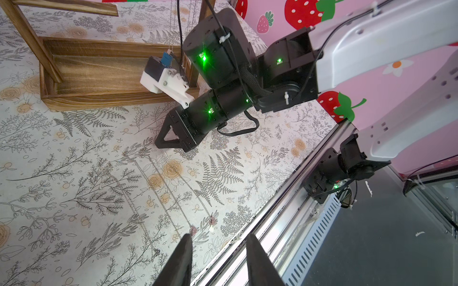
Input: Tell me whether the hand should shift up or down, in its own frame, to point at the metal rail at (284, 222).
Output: Down.
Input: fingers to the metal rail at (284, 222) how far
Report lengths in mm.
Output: 330 mm.
